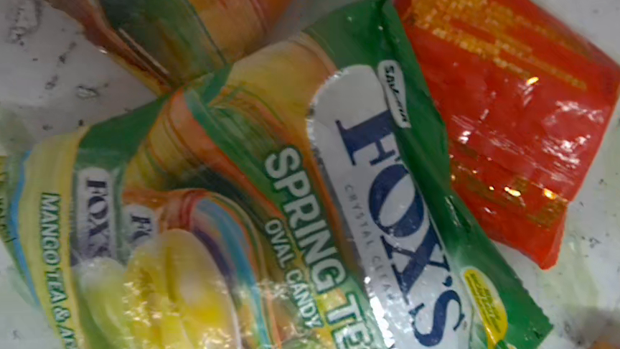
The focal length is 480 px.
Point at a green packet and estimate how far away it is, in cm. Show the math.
Position in the image: (270, 279)
Edge pixels: (61, 337), (450, 180)
Apparent size = √((450 - 61)² + (337 - 180)²) = 419 px
True size ≈ 13.4 cm
Depth = focal length × true size / apparent size = 480 × 13.4 / 419 = 15.4 cm
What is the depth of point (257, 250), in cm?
15.1
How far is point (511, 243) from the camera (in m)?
0.172
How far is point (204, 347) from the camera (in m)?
0.152
